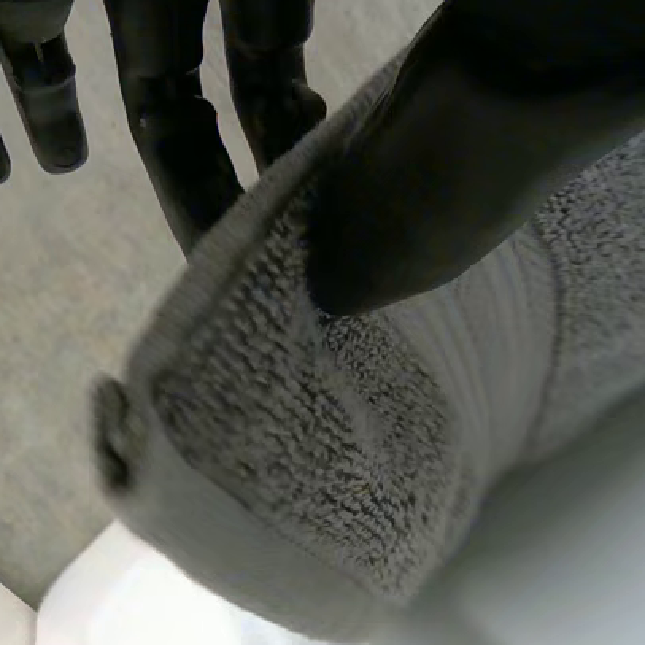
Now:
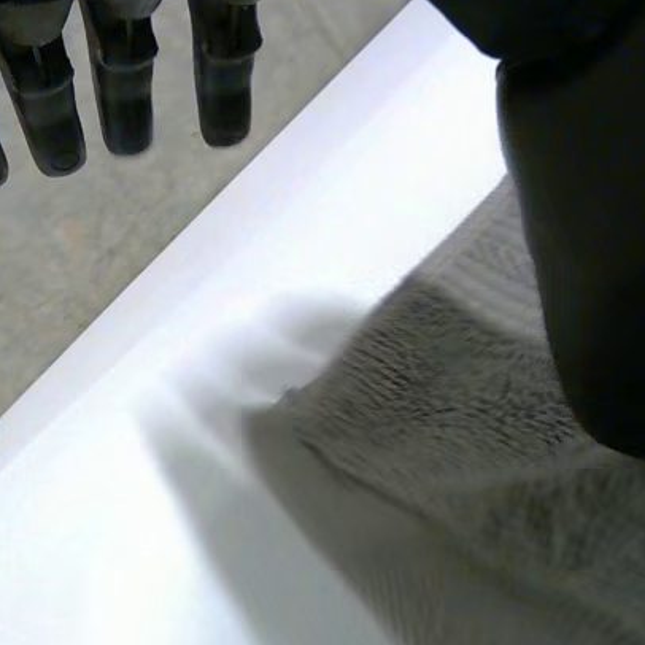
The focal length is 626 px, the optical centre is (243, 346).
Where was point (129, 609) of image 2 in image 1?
[237, 644]
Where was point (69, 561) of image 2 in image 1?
[192, 620]
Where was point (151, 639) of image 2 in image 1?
out of view
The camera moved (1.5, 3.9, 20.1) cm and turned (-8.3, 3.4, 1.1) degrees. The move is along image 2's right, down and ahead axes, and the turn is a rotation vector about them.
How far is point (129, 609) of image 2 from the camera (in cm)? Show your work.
Same point in image 1: (237, 644)
Lens distortion: small
With the camera's turn undone = (237, 644) rotated by (8.3, -3.4, -1.1) degrees = (206, 540)
Parallax in x = 206 − 129 = 77 px
Pixels from centre = 206 − 243 = -37 px
Depth = (focal length × move right − pixels from centre × move ahead) ÷ parallax = (626 × 1.5 − (-37) × 20.1) ÷ 77 = (939 − (-743.7)) ÷ 77 = 1682.7 ÷ 77 = 21.9 cm
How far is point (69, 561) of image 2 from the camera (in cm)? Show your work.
Same point in image 1: (192, 620)
Lens distortion: small
With the camera's turn undone = (192, 620) rotated by (8.3, -3.4, -1.1) degrees = (162, 520)
Parallax in x = 162 − 69 = 93 px
Pixels from centre = 162 − 243 = -81 px
Depth = (focal length × move right − pixels from centre × move ahead) ÷ parallax = (626 × 1.5 − (-81) × 20.1) ÷ 93 = (939 − (-1628.1)) ÷ 93 = 2567.1 ÷ 93 = 27.6 cm
